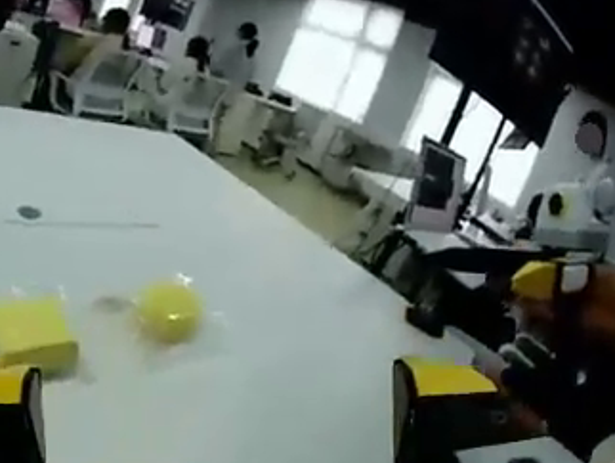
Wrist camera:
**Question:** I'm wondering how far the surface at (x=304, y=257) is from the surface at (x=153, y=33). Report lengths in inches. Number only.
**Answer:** 136.7

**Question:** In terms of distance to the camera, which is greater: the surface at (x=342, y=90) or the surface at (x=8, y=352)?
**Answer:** surface at (x=342, y=90)

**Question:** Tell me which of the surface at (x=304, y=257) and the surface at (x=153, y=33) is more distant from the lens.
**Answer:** surface at (x=153, y=33)

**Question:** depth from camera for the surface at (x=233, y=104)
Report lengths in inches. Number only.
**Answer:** 163.9

